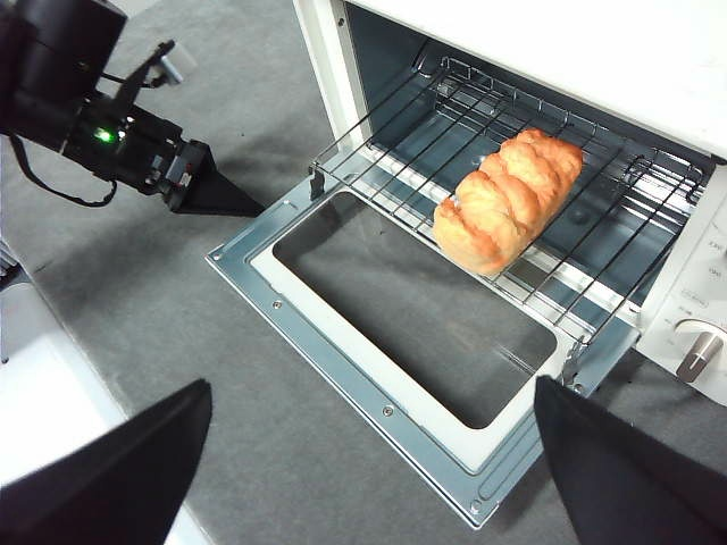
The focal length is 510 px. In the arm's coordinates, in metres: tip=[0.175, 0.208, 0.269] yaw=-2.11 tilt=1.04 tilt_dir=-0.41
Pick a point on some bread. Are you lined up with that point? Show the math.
Bread: pixel (506, 201)
Where the gripper would land if lowered vertically: below the picture
Offset right in the picture ≈ 0.056 m
Offset up in the picture ≈ 0.175 m
Picture right, in the arm's axes = (cos(yaw), sin(yaw)) = (cos(-2.11), sin(-2.11)) = (-0.513, -0.858)
Picture up, in the arm's axes = (-sin(yaw), cos(yaw)) = (0.858, -0.513)
Move = offset right · picture right + offset up · picture up = 0.056 · (-0.513, -0.858) + 0.175 · (0.858, -0.513) = (0.121, -0.138) m
Target = tip + move = (0.175, 0.208) + (0.121, -0.138) = (0.296, 0.070) m
Length of the move = √(0.121² + (-0.138)²) = 0.184 m
Lined up (within 0.02 m)? 0.184 ≥ 0.02, so no
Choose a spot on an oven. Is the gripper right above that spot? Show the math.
Oven: pixel (435, 349)
Where the gripper would land if lowered vertically: below the picture
Offset right in the picture ≈ -0.001 m
Offset up in the picture ≈ 0.142 m
Picture right, in the arm's axes = (cos(yaw), sin(yaw)) = (cos(-2.11), sin(-2.11)) = (-0.513, -0.858)
Picture up, in the arm's axes = (-sin(yaw), cos(yaw)) = (0.858, -0.513)
Move = offset right · picture right + offset up · picture up = -0.001 · (-0.513, -0.858) + 0.142 · (0.858, -0.513) = (0.122, -0.072) m
Target = tip + move = (0.175, 0.208) + (0.122, -0.072) = (0.297, 0.136) m
Length of the move = √(0.122² + (-0.072)²) = 0.142 m
Lined up (within 0.02 m)? 0.142 ≥ 0.02, so no
